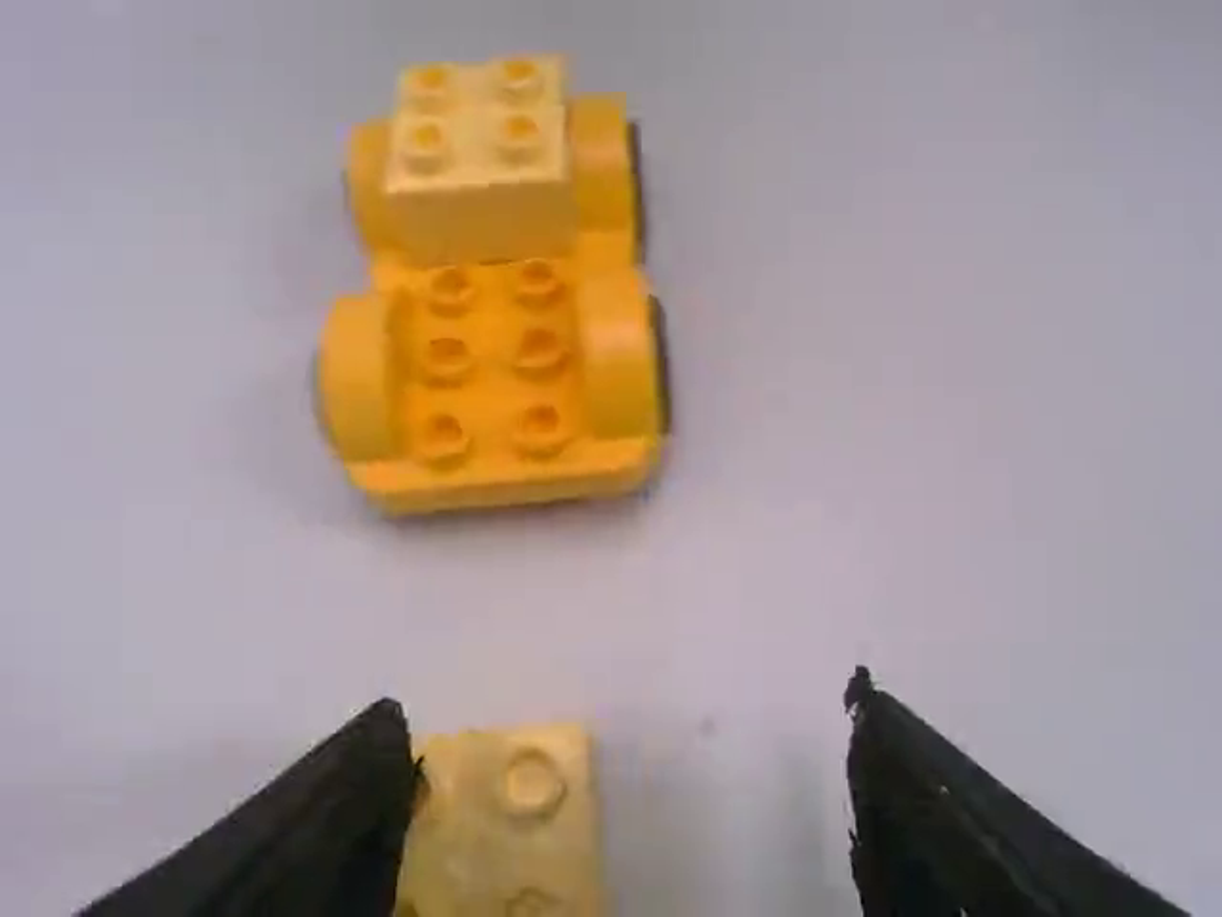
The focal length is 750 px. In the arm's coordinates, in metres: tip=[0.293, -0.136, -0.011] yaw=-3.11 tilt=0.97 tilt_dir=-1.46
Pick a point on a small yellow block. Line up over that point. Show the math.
Small yellow block: at (506, 812)
Going straight down, the gripper lands at: (650, 766)
Offset right in the image ≈ -0.018 m
Offset up in the image ≈ -0.008 m
Image right, in the arm's axes = (cos(yaw), sin(yaw)) = (cos(-3.11), sin(-3.11)) = (-1.000, -0.032)
Image up, in the arm's axes = (-sin(yaw), cos(yaw)) = (0.032, -1.000)
Move = offset right × image right + offset up × image up = -0.018 × (-1.000, -0.032) + (-0.008) × (0.032, -1.000) = (0.018, 0.009) m
Goal = tip + move = (0.293, -0.136) + (0.018, 0.009) = (0.311, -0.127) m
Distance to move = √(0.018² + 0.009²) = 0.02012 m
Lined up to begin with (within 0.02 m)? 0.02012 ≥ 0.02, so no
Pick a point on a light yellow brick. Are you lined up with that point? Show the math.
Light yellow brick: at (480, 182)
Going straight down, the gripper lands at: (650, 766)
Offset right in the image ≈ -0.024 m
Offset up in the image ≈ 0.090 m
Image right, in the arm's axes = (cos(yaw), sin(yaw)) = (cos(-3.11), sin(-3.11)) = (-1.000, -0.032)
Image up, in the arm's axes = (-sin(yaw), cos(yaw)) = (0.032, -1.000)
Move = offset right × image right + offset up × image up = -0.024 × (-1.000, -0.032) + 0.090 × (0.032, -1.000) = (0.027, -0.089) m
Goal = tip + move = (0.293, -0.136) + (0.027, -0.089) = (0.320, -0.225) m
Distance to move = √(0.027² + (-0.089)²) = 0.093 m
Lined up (within 0.02 m)? 0.093 ≥ 0.02, so no
